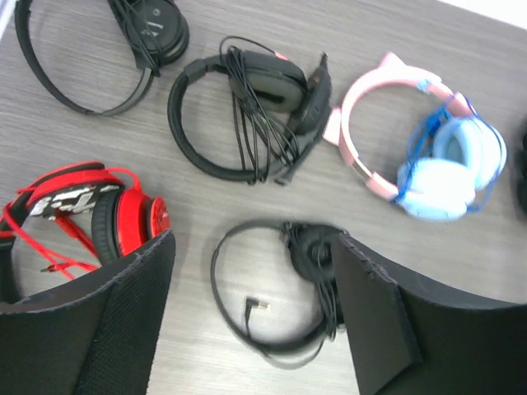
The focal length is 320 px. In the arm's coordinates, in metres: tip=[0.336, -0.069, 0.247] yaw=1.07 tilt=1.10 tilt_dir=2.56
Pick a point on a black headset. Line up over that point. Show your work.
Black headset: pixel (308, 240)
Where the gripper would land: (228, 257)
Offset right in the picture ≈ 0.085 m
Offset up in the picture ≈ 0.017 m
Picture right, in the arm's axes = (cos(yaw), sin(yaw)) = (cos(1.07), sin(1.07)) = (0.480, 0.877)
Picture up, in the arm's axes = (-sin(yaw), cos(yaw)) = (-0.877, 0.480)
Move = offset right × picture right + offset up × picture up = 0.085 × (0.480, 0.877) + 0.017 × (-0.877, 0.480) = (0.026, 0.083) m
Goal = tip + move = (0.336, -0.069) + (0.026, 0.083) = (0.362, 0.014) m
Distance to move = √(0.026² + 0.083²) = 0.087 m
Lined up before moving (within 0.02 m)? 0.087 ≥ 0.02, so no
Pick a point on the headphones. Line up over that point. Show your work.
Headphones: pixel (440, 178)
Where the gripper would land: (228, 257)
Offset right in the picture ≈ 0.227 m
Offset up in the picture ≈ 0.082 m
Picture right, in the arm's axes = (cos(yaw), sin(yaw)) = (cos(1.07), sin(1.07)) = (0.480, 0.877)
Picture up, in the arm's axes = (-sin(yaw), cos(yaw)) = (-0.877, 0.480)
Move = offset right × picture right + offset up × picture up = 0.227 × (0.480, 0.877) + 0.082 × (-0.877, 0.480) = (0.037, 0.238) m
Goal = tip + move = (0.336, -0.069) + (0.037, 0.238) = (0.373, 0.169) m
Distance to move = √(0.037² + 0.238²) = 0.241 m
Lined up before moving (within 0.02 m)? 0.241 ≥ 0.02, so no
